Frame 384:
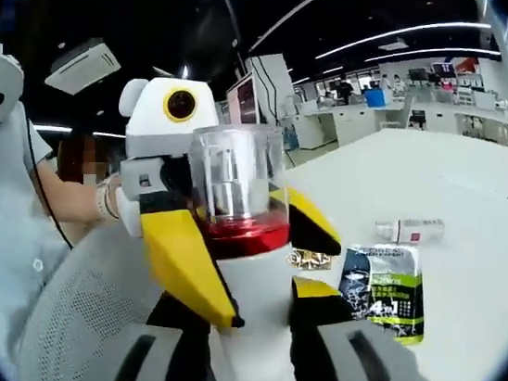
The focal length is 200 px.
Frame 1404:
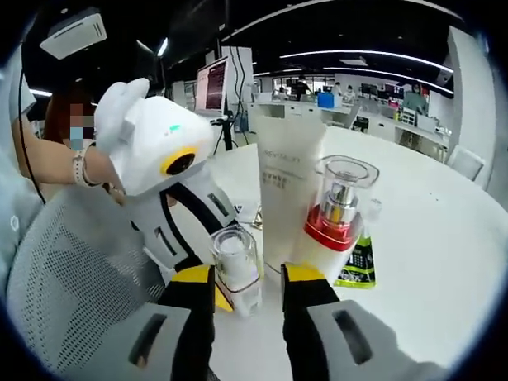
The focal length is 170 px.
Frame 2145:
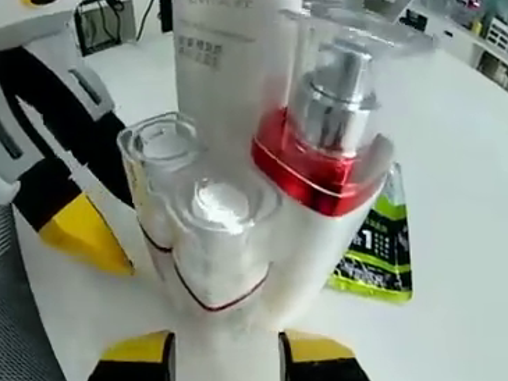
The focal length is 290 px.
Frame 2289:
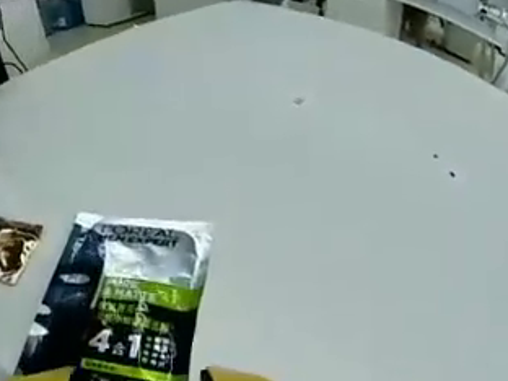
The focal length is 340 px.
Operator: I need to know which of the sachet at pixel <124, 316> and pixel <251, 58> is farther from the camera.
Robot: Pixel <251, 58>
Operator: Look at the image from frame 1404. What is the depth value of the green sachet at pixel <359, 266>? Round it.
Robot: 19 centimetres
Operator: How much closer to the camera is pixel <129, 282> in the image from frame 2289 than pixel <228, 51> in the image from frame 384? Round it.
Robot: 24 centimetres
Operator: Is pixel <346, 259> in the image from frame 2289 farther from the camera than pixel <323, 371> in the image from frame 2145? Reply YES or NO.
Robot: YES
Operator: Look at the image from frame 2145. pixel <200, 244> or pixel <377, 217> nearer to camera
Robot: Pixel <200, 244>
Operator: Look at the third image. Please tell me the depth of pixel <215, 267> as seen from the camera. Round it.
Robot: 8 centimetres
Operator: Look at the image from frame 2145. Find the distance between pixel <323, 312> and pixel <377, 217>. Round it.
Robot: 10 centimetres
